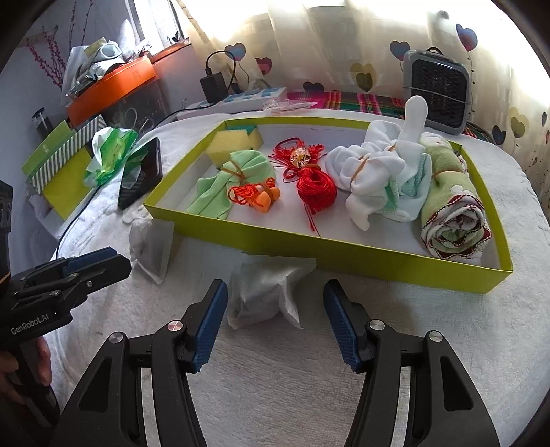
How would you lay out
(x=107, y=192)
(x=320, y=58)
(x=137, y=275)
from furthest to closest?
1. (x=320, y=58)
2. (x=107, y=192)
3. (x=137, y=275)

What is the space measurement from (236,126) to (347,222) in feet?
0.57

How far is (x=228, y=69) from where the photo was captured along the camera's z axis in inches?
14.82

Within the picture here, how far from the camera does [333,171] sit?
0.15m

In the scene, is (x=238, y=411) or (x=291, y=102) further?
(x=291, y=102)

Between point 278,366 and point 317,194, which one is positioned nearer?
point 278,366

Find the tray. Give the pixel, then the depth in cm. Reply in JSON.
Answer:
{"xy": [309, 254], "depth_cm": 11.7}

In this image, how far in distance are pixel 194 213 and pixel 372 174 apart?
5.32 inches

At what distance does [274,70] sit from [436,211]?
1.522ft

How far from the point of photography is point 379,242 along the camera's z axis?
0.424ft

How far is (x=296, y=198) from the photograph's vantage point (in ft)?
0.55

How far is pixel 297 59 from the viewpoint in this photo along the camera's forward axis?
1.088ft

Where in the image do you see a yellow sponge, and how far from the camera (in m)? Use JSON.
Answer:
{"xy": [230, 144], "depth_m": 0.189}

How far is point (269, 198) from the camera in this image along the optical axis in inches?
6.19

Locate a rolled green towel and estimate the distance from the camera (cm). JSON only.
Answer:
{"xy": [449, 213], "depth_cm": 8.8}

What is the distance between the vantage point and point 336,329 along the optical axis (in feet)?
0.30

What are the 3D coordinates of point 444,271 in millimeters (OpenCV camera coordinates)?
(94, 22, 86)

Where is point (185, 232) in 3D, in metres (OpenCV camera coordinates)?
(-0.071, 0.002, 0.161)

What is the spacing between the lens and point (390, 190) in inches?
4.72

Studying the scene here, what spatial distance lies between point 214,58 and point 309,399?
22.08 inches

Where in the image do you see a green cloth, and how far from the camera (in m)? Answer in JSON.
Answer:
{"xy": [224, 178], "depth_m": 0.165}
